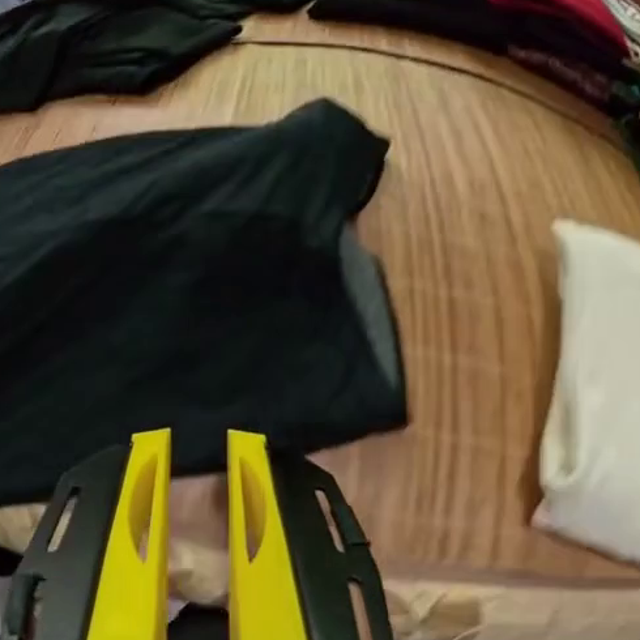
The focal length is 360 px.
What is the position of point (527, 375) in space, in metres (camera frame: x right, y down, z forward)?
(0.205, 0.038, 0.343)

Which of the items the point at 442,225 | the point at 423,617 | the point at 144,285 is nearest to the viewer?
the point at 423,617

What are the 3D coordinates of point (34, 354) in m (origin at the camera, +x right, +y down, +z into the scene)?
(-0.275, 0.015, 0.287)

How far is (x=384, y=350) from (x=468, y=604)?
22.6cm

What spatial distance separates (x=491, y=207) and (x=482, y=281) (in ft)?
0.394

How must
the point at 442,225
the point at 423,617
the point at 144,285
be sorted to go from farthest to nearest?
the point at 442,225
the point at 144,285
the point at 423,617

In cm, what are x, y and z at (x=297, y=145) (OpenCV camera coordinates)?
(-1.4, -19.6, 40.8)

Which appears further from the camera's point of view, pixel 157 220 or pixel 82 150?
pixel 82 150

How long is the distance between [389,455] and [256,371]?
0.429 ft

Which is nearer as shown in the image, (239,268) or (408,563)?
(408,563)

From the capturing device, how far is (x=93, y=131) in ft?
1.590

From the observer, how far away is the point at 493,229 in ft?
1.395

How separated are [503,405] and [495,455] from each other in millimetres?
47

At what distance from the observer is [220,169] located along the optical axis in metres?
0.388

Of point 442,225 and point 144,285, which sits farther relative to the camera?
point 442,225

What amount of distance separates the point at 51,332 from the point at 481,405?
41.2 centimetres

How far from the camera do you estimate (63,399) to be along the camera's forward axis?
0.901 ft

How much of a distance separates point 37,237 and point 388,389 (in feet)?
1.407

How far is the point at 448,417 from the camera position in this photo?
0.314m

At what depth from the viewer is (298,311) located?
326 millimetres

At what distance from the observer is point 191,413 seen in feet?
0.920

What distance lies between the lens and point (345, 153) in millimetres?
415

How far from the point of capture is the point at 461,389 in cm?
32.7
